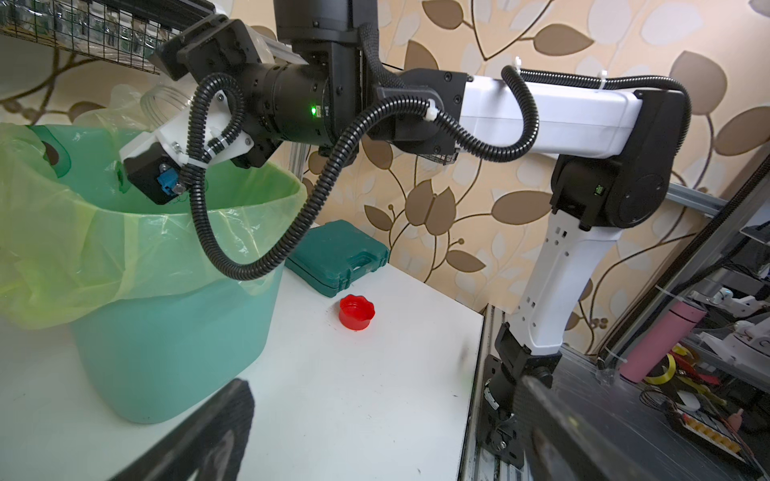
(1) In this image, is the red lid at [357, 309] narrower than 0.1 m?
Solution: yep
(2) Of the red lid at [357, 309] and the mint-green bin at [105, 266], which has the smaller depth?
Solution: the mint-green bin
(3) how far apart the red lid at [357, 309] and the mint-green bin at [105, 266]
Give it in meters.
Solution: 0.41 m
(4) Can you tell how far the dark green case is from the camera? Give it in meters.
Solution: 0.63 m
(5) Give me the range from the camera to the translucent yellow-green bag. Give it in meters.
Solution: 0.19 m
